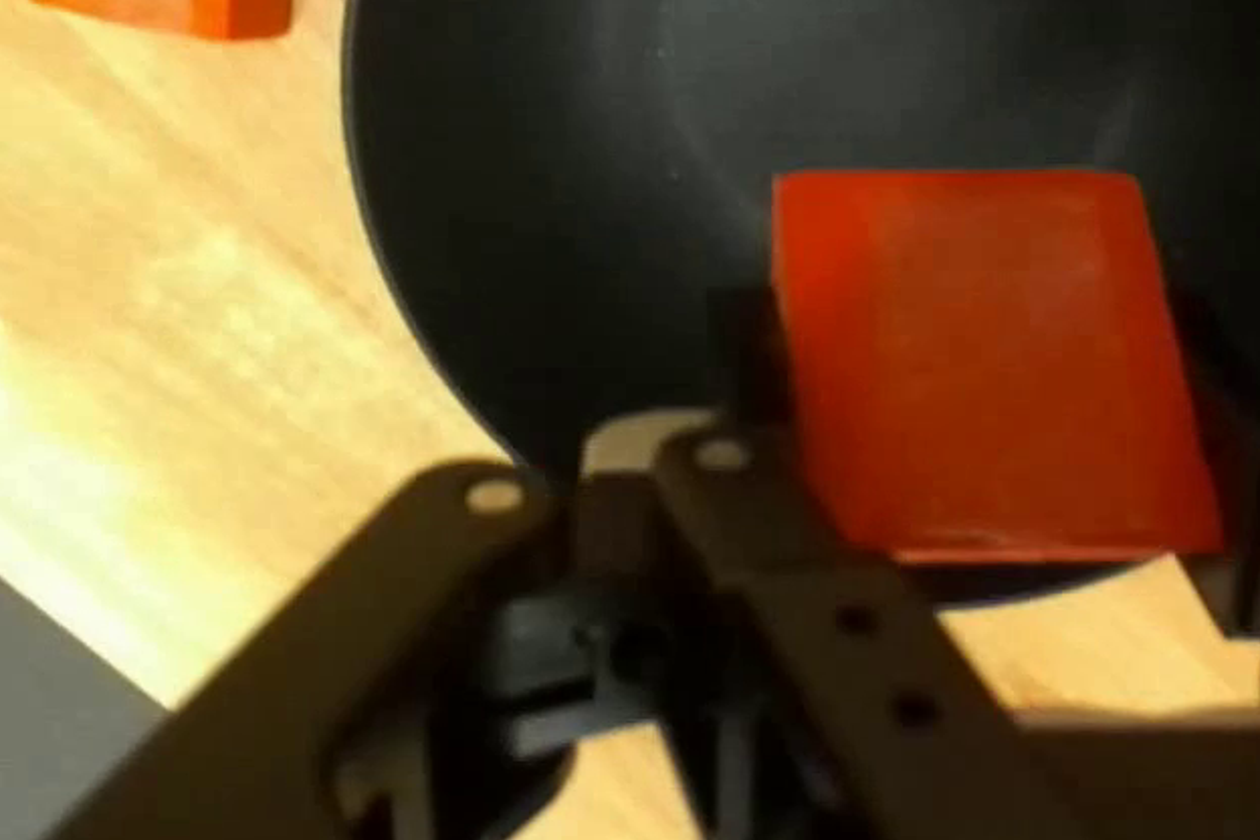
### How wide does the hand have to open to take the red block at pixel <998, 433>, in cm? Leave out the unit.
3.8

